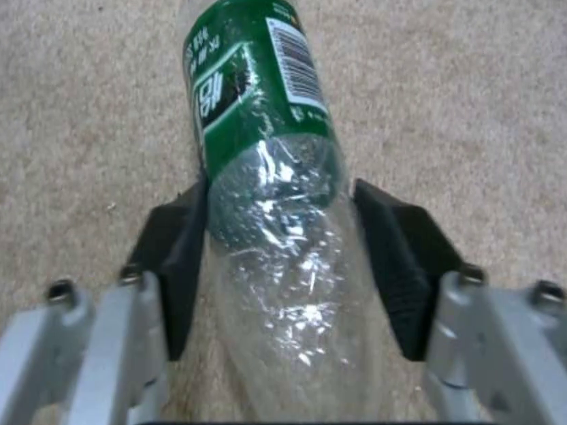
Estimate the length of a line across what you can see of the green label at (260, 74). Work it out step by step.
True size ≈ 4.8 cm
Edge pixels: (190, 97), (311, 59)
Apparent size = √((311 - 190)² + (97 - 59)²) = 127 px
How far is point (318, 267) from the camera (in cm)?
10.4
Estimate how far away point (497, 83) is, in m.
0.225
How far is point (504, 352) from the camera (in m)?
0.063
